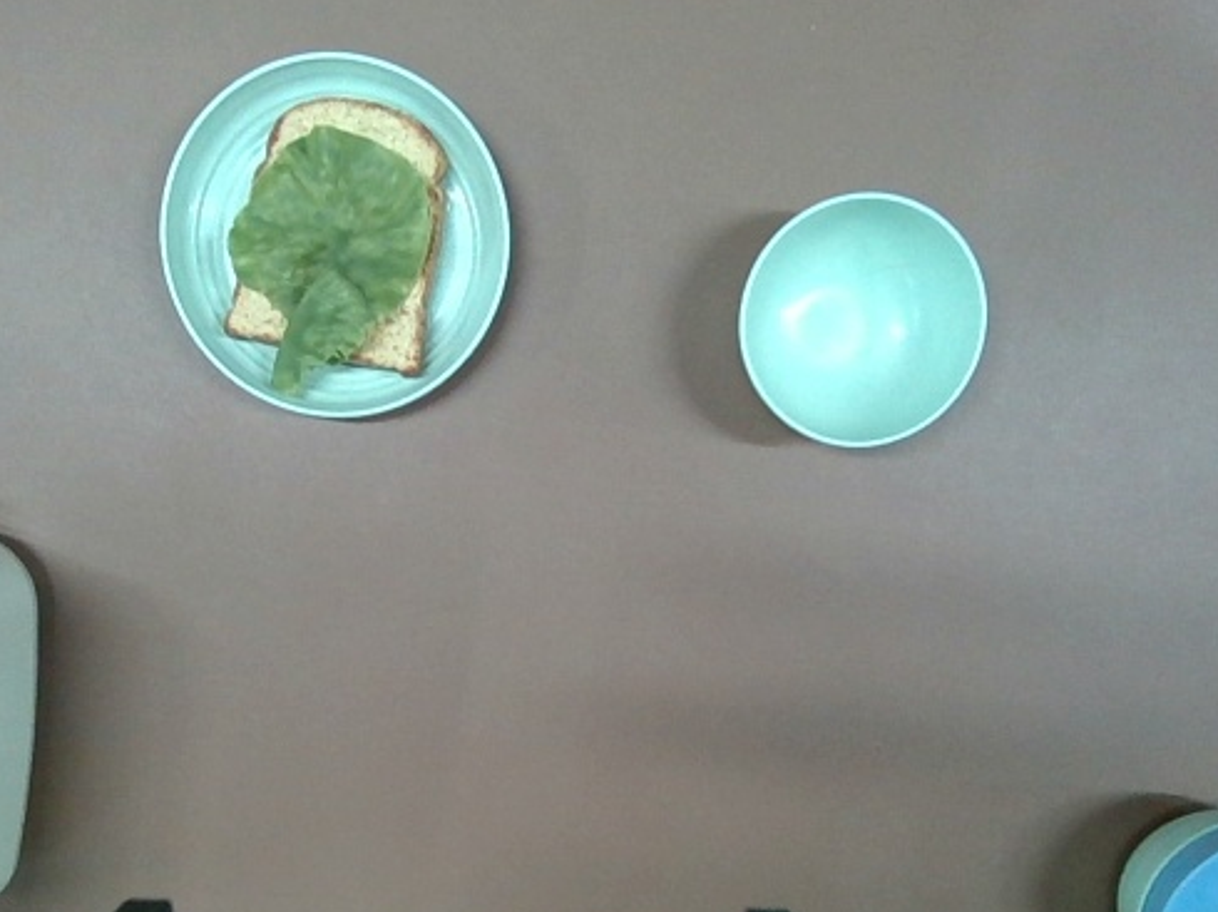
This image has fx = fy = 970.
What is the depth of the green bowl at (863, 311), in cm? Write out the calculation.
Physical span ≈ 13.6 cm
Edges: (862, 195), (862, 446)
Span in the image = 446 − 195 = 251 px
Depth = focal length × physical span ÷ span in the image = 970 × 13.6 ÷ 251 = 52.6 cm
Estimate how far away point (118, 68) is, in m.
0.554
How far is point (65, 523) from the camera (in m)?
0.600
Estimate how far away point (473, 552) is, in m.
0.602
